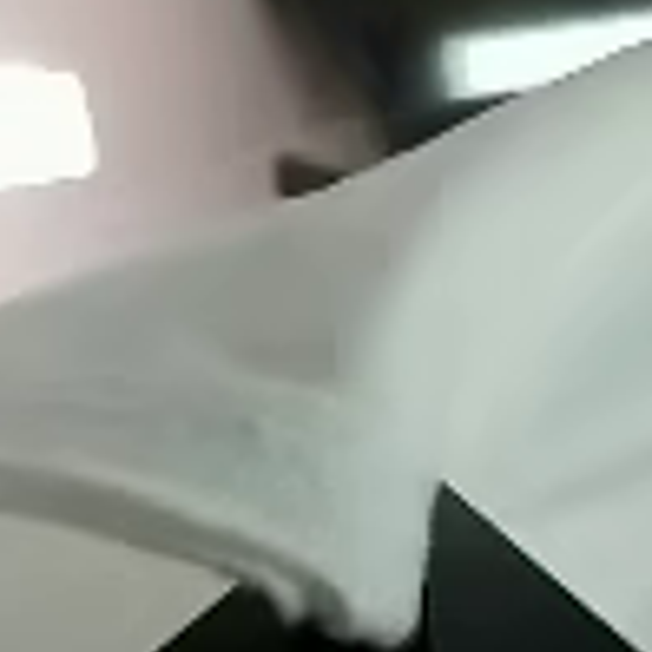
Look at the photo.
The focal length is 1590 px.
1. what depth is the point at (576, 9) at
Depth: 38.8 centimeters.
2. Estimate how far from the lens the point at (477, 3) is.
Around 36.4 centimeters.
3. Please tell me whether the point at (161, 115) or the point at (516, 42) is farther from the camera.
It's the point at (516, 42).
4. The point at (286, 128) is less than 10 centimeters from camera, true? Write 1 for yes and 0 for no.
0
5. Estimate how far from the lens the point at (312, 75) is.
The camera is 32.9 centimeters from the point at (312, 75).
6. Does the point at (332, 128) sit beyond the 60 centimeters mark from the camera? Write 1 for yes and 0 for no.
0
